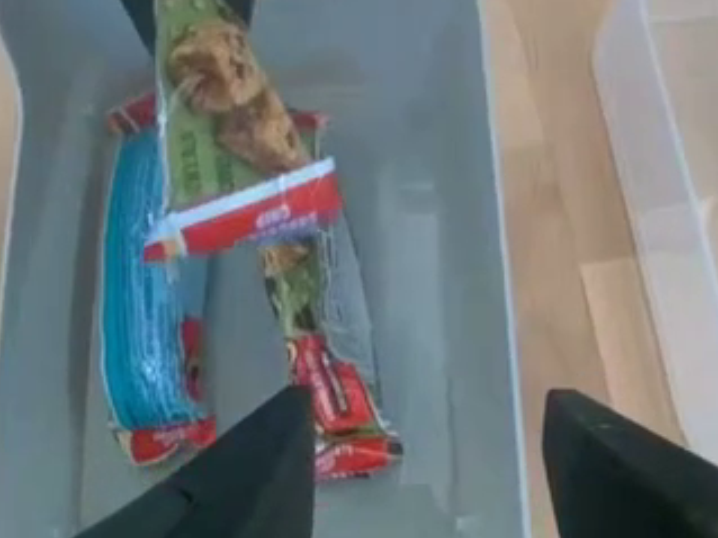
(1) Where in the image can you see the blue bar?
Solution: (147, 300)
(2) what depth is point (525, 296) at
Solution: Around 256 millimeters
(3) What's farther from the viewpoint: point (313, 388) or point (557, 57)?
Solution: Point (557, 57)
